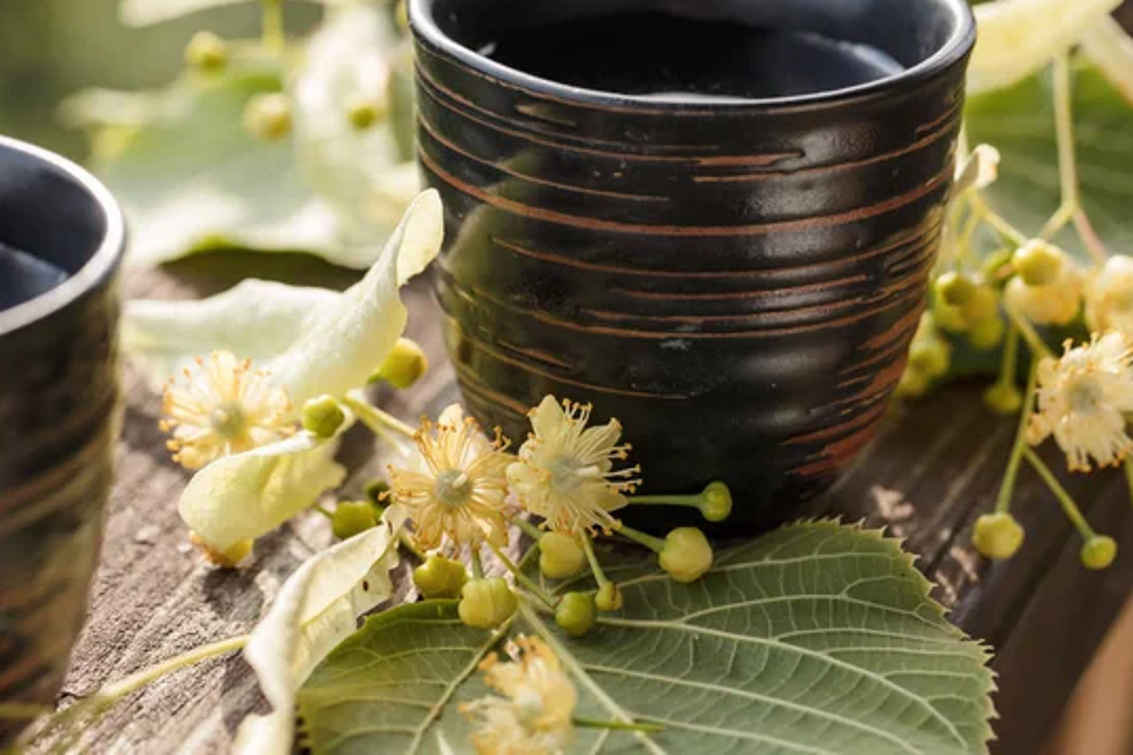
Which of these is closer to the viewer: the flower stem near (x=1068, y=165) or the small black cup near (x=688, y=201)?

the small black cup

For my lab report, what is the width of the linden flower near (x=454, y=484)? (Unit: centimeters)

about 1.7 centimetres

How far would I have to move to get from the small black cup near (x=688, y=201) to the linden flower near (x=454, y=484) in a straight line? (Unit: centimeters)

about 4.6 centimetres

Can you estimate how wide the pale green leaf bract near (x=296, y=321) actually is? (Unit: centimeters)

about 1.5 centimetres

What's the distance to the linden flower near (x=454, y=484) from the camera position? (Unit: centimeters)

about 28.9 centimetres

